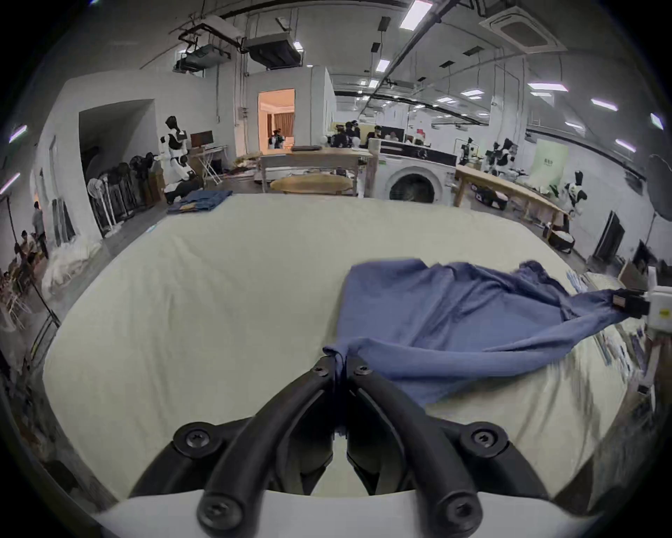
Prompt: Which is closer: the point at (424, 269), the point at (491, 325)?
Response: point at (491, 325)

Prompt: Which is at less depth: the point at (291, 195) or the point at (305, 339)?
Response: point at (305, 339)

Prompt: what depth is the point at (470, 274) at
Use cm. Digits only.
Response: 39.2

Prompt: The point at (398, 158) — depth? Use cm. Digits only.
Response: 113.5

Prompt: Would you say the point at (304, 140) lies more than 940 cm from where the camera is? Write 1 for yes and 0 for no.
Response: 0

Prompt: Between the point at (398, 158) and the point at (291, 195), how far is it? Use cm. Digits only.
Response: 77.7

